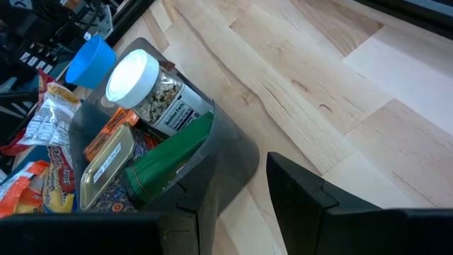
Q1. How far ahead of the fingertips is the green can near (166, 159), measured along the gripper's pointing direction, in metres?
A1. 0.041m ahead.

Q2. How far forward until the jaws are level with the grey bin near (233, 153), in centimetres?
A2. I'd say 5.3cm.

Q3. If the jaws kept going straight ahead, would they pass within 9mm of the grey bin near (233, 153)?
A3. nope

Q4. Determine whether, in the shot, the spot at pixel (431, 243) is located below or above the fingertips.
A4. The spot at pixel (431, 243) appears below the fingertips in the shot.

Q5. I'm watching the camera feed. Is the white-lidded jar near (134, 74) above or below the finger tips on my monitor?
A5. In the photo, the white-lidded jar near (134, 74) is above the finger tips.

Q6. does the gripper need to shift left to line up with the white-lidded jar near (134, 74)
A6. yep

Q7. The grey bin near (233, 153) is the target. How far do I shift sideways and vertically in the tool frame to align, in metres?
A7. The gripper should go 0.005m to the left and 0.020m down.

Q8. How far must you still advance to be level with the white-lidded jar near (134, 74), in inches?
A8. I'd say 2.7in.

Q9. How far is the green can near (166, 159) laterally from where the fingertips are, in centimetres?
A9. Approximately 5.0cm to the left.

